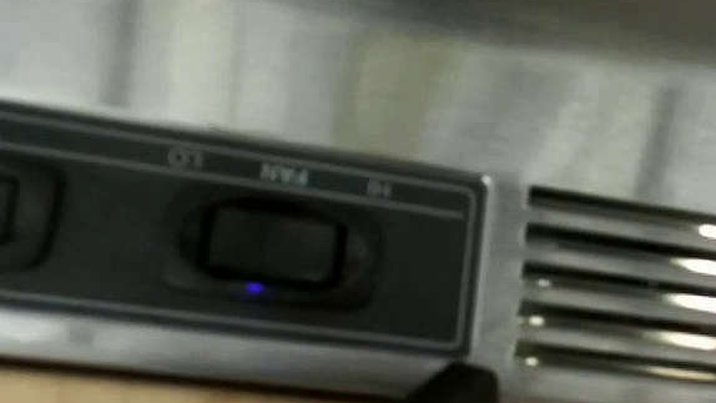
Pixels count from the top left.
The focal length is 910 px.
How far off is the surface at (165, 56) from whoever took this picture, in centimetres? 15.0
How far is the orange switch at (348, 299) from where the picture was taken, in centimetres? orange switch not visible
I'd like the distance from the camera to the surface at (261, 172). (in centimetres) 14.7
